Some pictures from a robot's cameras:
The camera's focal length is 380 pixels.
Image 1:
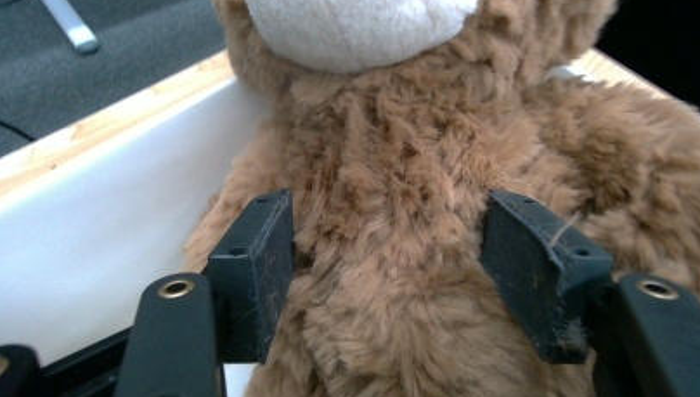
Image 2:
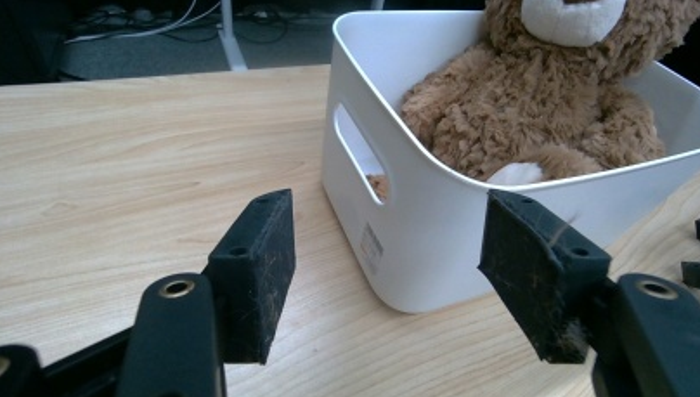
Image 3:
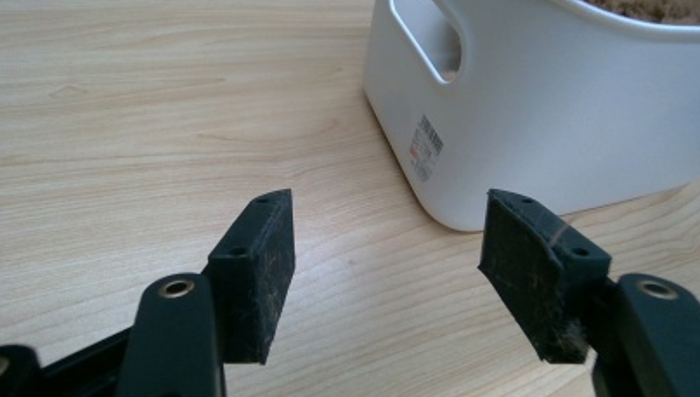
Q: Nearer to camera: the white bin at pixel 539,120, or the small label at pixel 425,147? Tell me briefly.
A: the white bin
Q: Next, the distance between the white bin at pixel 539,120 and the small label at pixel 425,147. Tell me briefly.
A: Roughly 0.070 m.
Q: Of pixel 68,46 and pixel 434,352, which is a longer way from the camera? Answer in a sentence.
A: The farther one is pixel 68,46.
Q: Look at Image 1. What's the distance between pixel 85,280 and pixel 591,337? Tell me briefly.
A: Best guess: 0.184 m.
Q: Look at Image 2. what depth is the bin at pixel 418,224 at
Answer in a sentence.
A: The camera is 0.197 m from the bin at pixel 418,224.
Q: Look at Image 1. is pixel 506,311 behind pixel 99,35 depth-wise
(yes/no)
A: No
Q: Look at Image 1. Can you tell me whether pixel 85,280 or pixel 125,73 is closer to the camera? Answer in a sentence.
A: Pixel 85,280 is closer to the camera.
